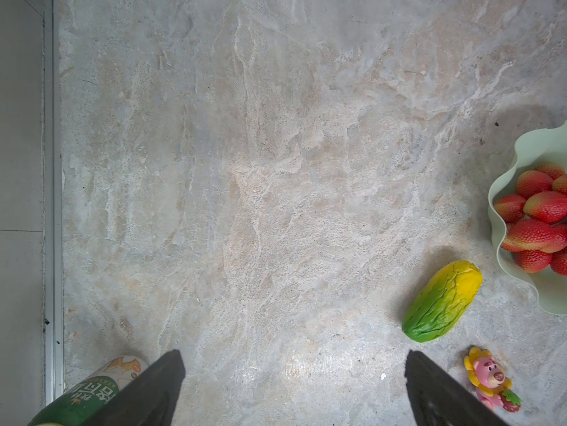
the small pink figurine left or right of hand ... right
gripper approach distance the green-to-yellow fruit ... 6.4 inches
the small pink figurine z-depth ... 12.4 inches
the green-to-yellow fruit lateral displacement from the jaws ... right by 7.3 inches
the small pink figurine vertical displacement from gripper boresight, wrist camera ... down by 9.1 inches
